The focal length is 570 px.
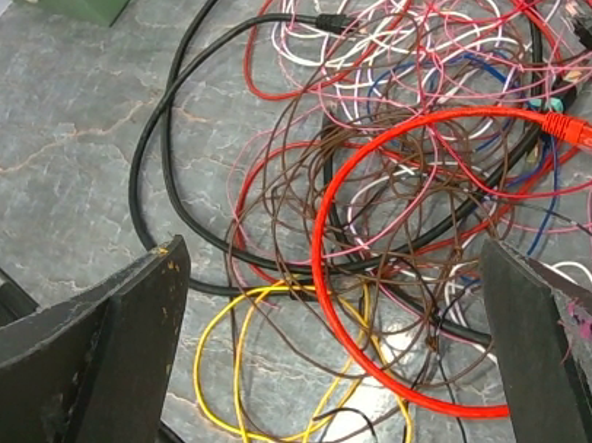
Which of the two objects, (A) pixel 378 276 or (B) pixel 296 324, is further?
(B) pixel 296 324

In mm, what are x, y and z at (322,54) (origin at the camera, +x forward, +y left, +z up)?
(418, -20, 125)

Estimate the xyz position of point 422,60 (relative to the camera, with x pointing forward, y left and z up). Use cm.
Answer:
(38.2, -8.7, 11.1)

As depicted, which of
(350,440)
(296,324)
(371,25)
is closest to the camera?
(350,440)

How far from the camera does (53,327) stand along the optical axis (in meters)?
0.095

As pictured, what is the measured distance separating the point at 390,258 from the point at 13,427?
26.5 cm

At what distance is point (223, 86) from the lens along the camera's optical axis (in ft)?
1.492

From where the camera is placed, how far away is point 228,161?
0.424m

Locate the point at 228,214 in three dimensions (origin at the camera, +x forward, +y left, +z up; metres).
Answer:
(0.405, 0.047, 0.005)

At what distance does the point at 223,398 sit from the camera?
1.165 ft

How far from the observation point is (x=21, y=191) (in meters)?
0.504

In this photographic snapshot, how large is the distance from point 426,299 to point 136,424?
0.227m

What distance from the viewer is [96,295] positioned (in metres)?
0.111

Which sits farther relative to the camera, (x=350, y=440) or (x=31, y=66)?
(x=31, y=66)

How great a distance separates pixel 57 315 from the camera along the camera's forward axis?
0.101m

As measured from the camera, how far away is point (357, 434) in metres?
0.314

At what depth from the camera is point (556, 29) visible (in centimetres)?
35.1

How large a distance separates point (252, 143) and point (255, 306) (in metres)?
0.127

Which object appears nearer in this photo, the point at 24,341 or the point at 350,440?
the point at 24,341

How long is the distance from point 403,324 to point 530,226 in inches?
3.56

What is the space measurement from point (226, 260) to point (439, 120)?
16.7 cm

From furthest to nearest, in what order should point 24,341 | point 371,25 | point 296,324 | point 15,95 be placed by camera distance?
point 15,95
point 371,25
point 296,324
point 24,341

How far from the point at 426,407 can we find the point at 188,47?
35.5 cm
